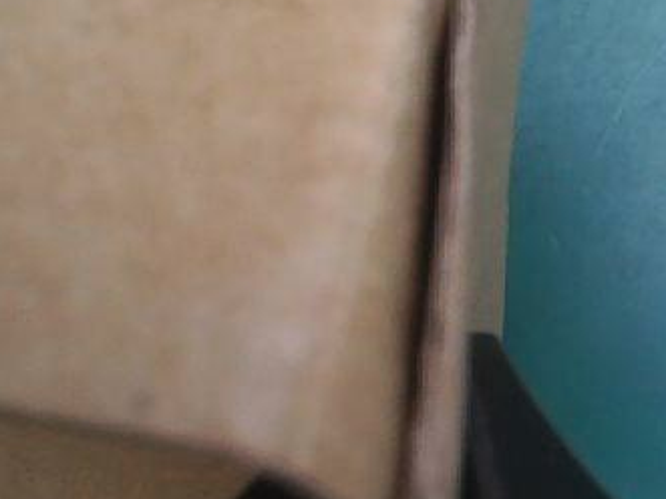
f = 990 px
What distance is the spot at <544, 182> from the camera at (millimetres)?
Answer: 275
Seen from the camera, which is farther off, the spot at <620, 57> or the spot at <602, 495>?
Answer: spot at <620, 57>
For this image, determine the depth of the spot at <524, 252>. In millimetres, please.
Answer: 275
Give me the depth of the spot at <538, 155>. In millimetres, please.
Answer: 276
